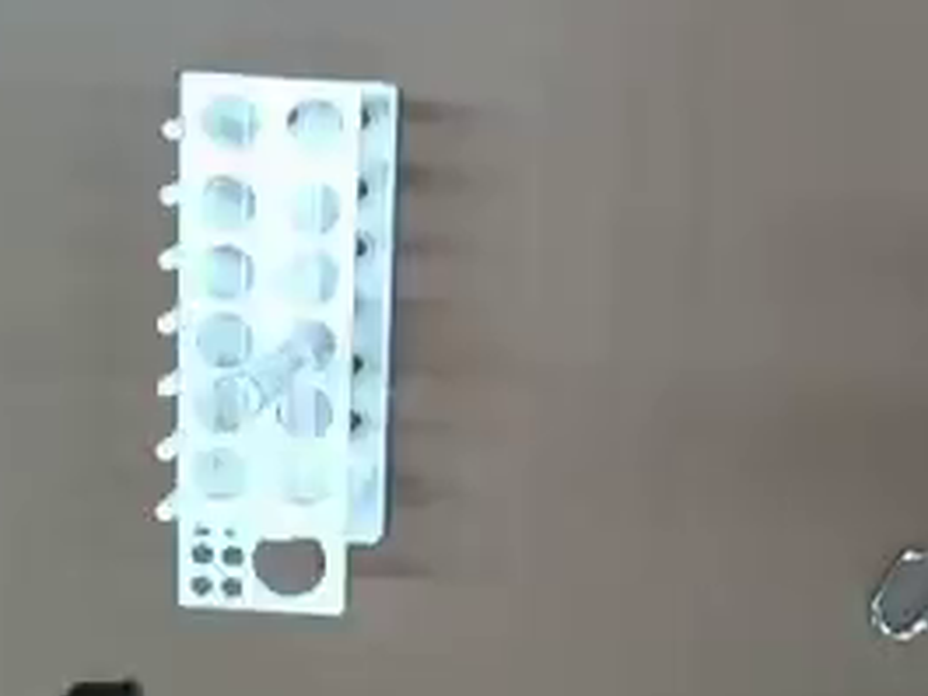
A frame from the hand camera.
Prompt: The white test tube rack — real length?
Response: 0.220 m.

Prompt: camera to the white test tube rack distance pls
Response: 0.549 m.

